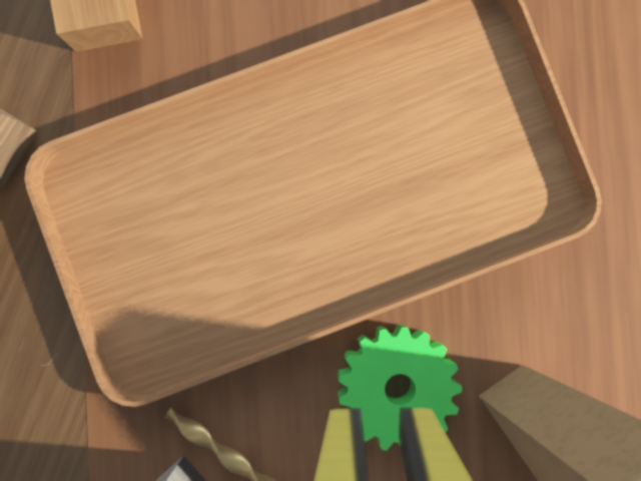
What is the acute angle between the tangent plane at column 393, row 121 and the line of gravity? 90°
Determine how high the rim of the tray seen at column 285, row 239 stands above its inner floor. 0.5 in
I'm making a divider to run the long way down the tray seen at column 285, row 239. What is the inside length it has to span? 9.1 in
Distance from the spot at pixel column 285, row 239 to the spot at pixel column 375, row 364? 2.7 in
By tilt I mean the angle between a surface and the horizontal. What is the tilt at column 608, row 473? 90°
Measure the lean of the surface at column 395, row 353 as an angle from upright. 90°
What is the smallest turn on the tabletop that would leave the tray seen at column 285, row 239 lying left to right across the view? 21°
